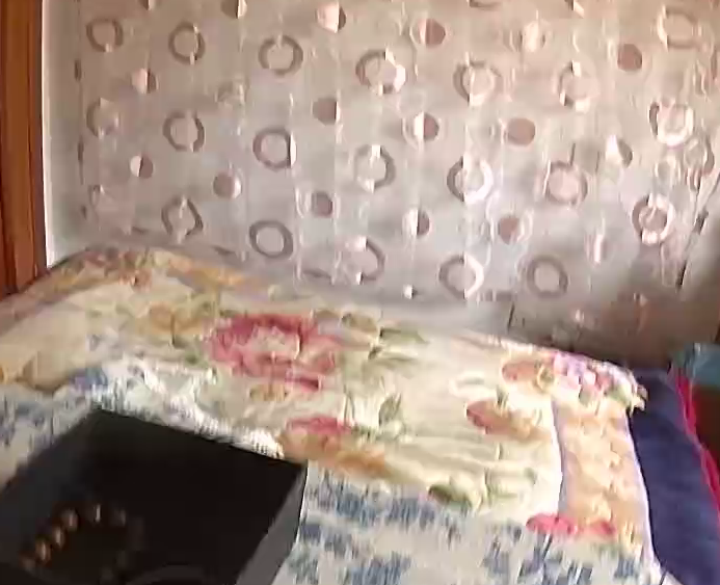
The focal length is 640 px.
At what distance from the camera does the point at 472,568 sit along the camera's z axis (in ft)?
1.12

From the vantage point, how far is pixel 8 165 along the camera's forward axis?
129.4cm

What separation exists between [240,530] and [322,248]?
6.270ft

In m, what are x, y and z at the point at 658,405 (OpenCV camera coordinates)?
(0.655, 0.195, 1.272)

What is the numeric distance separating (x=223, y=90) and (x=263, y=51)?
19.6cm

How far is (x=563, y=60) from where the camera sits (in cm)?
189.2

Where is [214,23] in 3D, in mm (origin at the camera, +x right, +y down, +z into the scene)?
(-425, -938, 2018)

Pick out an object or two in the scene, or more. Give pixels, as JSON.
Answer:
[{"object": "dark bead bracelet", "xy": [86, 523]}]

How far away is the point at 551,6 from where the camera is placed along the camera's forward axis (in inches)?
72.74

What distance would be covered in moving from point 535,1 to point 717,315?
3.789ft

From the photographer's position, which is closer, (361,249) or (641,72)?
(641,72)

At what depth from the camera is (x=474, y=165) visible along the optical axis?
80.85 inches

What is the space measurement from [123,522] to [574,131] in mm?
1956

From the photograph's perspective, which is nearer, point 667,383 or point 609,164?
point 667,383

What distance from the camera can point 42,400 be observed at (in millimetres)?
431

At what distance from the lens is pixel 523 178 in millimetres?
2038

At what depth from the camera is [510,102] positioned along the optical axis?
1.97m
